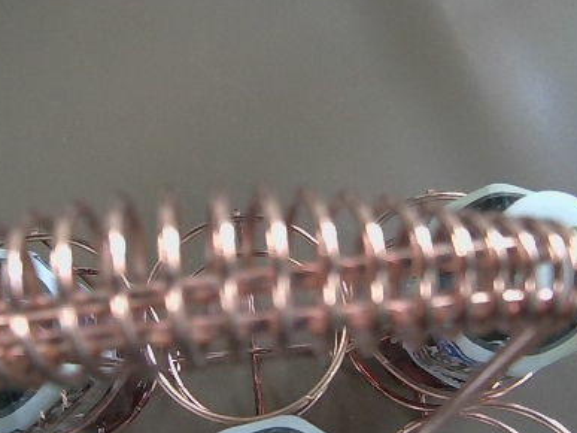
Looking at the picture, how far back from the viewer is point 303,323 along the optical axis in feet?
0.297

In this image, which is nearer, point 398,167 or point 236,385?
point 236,385

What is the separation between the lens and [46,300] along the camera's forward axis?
9.4 centimetres

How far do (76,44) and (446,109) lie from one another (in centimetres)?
24.9

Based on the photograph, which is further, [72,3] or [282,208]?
[72,3]

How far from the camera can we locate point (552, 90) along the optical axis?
1.486ft

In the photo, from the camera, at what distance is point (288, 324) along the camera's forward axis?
90 millimetres

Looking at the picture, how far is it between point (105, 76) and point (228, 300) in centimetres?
39.7

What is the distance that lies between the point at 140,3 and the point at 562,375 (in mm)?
356

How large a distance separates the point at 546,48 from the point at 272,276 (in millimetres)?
427

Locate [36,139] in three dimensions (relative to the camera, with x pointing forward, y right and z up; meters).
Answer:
(0.440, -0.162, 0.049)

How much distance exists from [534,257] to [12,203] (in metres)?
0.390

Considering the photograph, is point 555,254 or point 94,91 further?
point 94,91

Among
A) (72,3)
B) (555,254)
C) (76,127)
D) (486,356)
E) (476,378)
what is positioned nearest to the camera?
(555,254)

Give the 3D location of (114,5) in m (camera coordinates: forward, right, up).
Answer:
(0.474, -0.120, 0.146)

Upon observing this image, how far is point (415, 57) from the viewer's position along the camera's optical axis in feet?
1.513

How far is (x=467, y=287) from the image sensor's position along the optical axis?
9.2cm

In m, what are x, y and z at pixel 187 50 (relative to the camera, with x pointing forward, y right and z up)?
(0.463, -0.068, 0.111)

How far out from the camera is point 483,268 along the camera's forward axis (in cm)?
9.2

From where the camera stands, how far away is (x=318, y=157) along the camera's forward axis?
43.6 cm

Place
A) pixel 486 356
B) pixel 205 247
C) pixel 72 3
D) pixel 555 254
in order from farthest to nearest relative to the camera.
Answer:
pixel 72 3 → pixel 205 247 → pixel 486 356 → pixel 555 254

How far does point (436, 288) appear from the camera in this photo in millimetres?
92
